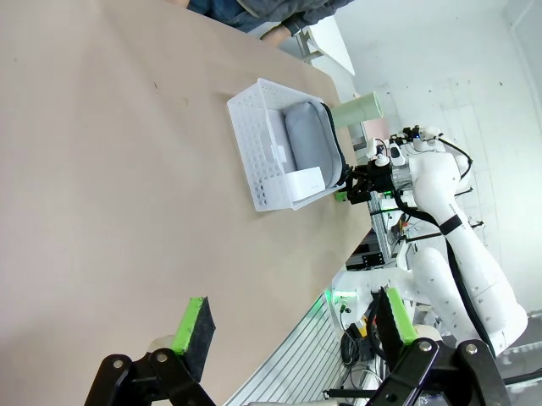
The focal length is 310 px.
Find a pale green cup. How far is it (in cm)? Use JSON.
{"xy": [360, 110], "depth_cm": 89.6}
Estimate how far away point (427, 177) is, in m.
0.70
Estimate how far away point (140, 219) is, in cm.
31.7
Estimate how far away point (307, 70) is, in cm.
84.4
